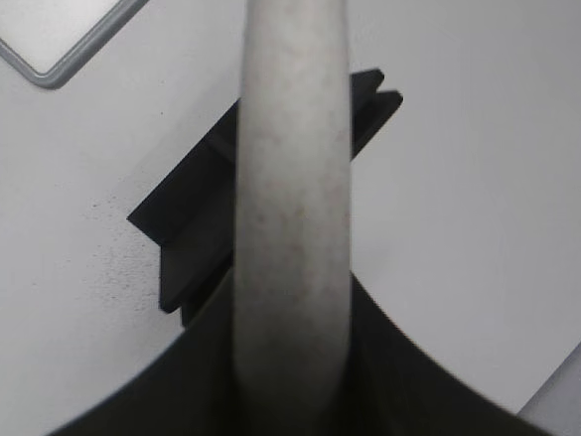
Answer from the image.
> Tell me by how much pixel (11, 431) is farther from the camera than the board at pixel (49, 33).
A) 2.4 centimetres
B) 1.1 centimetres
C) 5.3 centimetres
C
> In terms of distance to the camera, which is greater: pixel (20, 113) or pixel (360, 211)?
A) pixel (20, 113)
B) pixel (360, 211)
B
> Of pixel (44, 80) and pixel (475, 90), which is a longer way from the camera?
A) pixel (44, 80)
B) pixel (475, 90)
B
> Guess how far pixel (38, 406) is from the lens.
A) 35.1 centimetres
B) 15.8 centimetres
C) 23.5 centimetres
A
